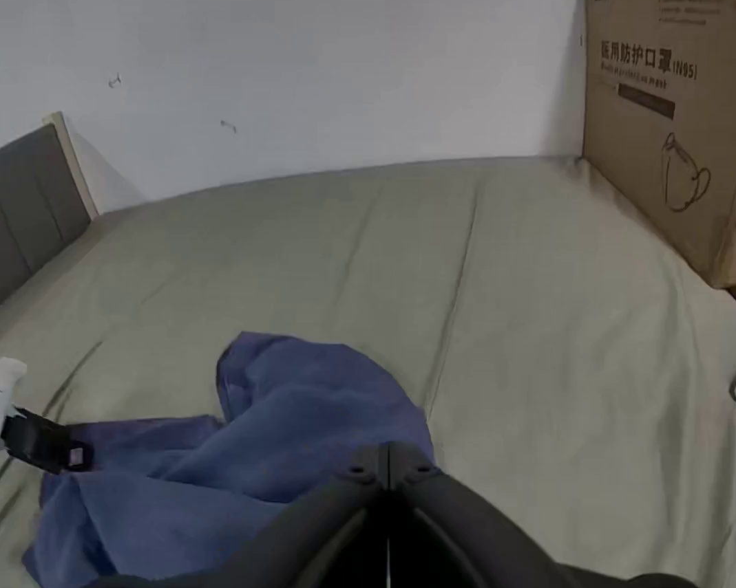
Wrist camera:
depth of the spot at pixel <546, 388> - 349 mm.
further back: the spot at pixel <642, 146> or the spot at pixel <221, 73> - The spot at pixel <221, 73>.
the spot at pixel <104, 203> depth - 1119 mm.
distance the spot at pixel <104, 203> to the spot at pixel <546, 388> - 1380 mm.
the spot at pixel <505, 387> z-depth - 359 mm.
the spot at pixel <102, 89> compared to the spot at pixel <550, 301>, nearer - The spot at pixel <550, 301>.
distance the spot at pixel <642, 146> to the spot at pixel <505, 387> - 581 mm.
